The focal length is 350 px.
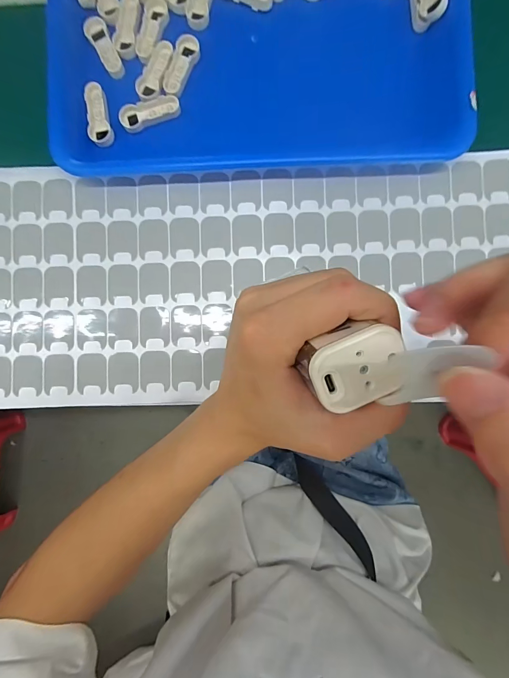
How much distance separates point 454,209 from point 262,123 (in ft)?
0.590

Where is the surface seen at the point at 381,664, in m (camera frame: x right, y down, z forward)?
(0.087, 0.222, 0.236)

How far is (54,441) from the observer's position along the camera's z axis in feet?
3.713

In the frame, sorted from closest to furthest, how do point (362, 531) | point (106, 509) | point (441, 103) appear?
point (106, 509), point (441, 103), point (362, 531)

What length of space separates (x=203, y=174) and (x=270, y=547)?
37.1 centimetres

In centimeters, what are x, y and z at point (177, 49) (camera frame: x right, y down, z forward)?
(-6.5, -24.3, 29.1)

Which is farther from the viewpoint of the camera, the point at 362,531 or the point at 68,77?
the point at 362,531

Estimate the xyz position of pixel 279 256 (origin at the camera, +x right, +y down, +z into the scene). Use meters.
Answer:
(0.021, -0.069, 0.289)

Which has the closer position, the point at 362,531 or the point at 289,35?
the point at 289,35

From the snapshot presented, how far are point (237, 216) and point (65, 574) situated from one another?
0.283 m

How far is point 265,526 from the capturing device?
0.379 meters

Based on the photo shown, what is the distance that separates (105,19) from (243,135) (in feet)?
0.494

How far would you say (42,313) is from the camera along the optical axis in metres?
0.291

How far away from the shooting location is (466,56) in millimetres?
273

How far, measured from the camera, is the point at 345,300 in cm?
14.1

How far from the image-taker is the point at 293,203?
11.43 inches

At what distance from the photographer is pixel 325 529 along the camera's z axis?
0.379 metres

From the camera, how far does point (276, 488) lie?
15.99 inches

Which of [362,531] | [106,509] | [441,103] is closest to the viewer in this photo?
[106,509]

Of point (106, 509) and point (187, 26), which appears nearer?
point (106, 509)

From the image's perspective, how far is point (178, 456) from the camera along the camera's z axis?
0.201 m

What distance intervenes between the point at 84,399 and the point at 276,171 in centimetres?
24.7

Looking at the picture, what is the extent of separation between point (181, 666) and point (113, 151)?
16.24 inches
